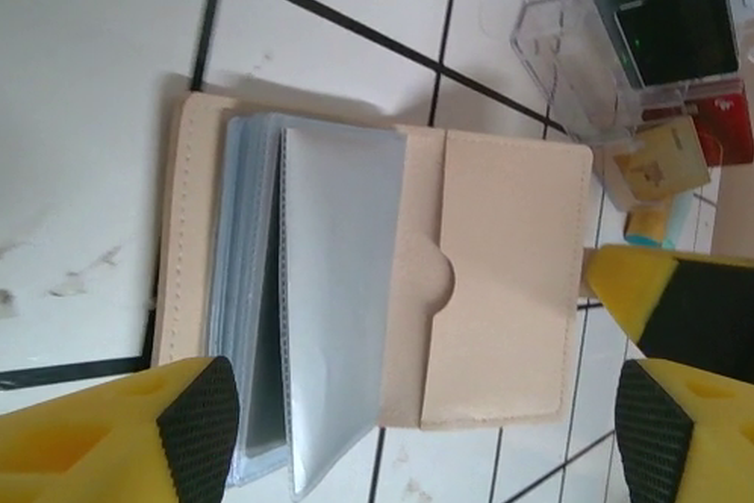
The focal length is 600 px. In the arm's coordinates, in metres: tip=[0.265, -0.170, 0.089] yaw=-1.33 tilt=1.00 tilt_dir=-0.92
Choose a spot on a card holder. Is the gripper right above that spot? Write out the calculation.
Card holder: at (504, 270)
Spot straight below the gripper: (144, 288)
Gap right in the image ≈ 0.115 m
Gap up in the image ≈ -0.017 m (measured in the arm's xy plane; from this camera angle, the point appears above the landing spot)
Image right, in the arm's axes = (cos(yaw), sin(yaw)) = (cos(-1.33), sin(-1.33)) = (0.238, -0.971)
Image up, in the arm's axes = (-sin(yaw), cos(yaw)) = (0.971, 0.238)
Move = gap right · image right + gap up · image up = 0.115 · (0.238, -0.971) + (-0.017) · (0.971, 0.238) = (0.011, -0.116) m
New position = tip + move = (0.265, -0.170) + (0.011, -0.116) = (0.276, -0.286) m
Distance to move = √(0.011² + (-0.116)²) = 0.117 m
Lined up (within 0.02 m)? 0.117 ≥ 0.02, so no
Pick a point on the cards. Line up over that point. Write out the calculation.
Cards: at (679, 28)
Spot straight below the gripper: (144, 288)
Gap right in the image ≈ 0.236 m
Gap up in the image ≈ 0.077 m
Image right, in the arm's axes = (cos(yaw), sin(yaw)) = (cos(-1.33), sin(-1.33)) = (0.238, -0.971)
Image up, in the arm's axes = (-sin(yaw), cos(yaw)) = (0.971, 0.238)
Move = gap right · image right + gap up · image up = 0.236 · (0.238, -0.971) + 0.077 · (0.971, 0.238) = (0.131, -0.211) m
New position = tip + move = (0.265, -0.170) + (0.131, -0.211) = (0.396, -0.381) m
Distance to move = √(0.131² + (-0.211)²) = 0.248 m
Lined up already (within 0.02 m)? 0.248 ≥ 0.02, so no
